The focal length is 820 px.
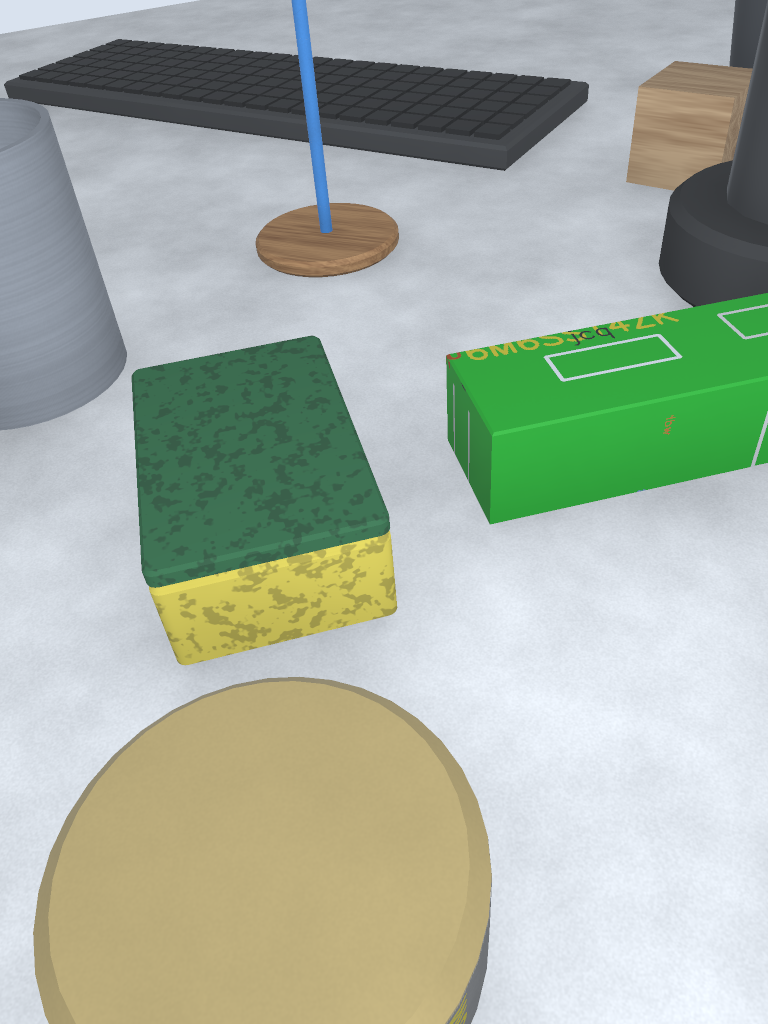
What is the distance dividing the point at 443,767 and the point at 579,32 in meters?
0.71

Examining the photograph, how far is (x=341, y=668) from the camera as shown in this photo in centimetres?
22.4

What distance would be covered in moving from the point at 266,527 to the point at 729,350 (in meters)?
0.16

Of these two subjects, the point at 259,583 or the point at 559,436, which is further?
the point at 559,436

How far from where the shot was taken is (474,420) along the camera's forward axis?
0.825 feet

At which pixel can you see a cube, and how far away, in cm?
[686, 122], 41.6 cm

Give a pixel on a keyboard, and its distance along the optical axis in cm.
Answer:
(346,97), 54.4 cm

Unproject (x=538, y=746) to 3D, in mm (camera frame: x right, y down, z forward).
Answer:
(38, 58, 202)

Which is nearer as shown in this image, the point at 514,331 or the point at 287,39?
the point at 514,331

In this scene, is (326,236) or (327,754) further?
(326,236)

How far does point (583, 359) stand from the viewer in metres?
0.26

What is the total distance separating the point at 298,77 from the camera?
0.59 m

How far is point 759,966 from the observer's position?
163mm

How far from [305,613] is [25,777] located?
0.267 ft

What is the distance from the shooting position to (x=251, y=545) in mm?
206

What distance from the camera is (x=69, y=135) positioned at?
0.58 metres

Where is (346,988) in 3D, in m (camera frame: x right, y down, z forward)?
(-0.006, 0.078, 0.134)

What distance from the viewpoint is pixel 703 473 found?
26.8 cm

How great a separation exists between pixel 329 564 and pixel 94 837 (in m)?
0.09
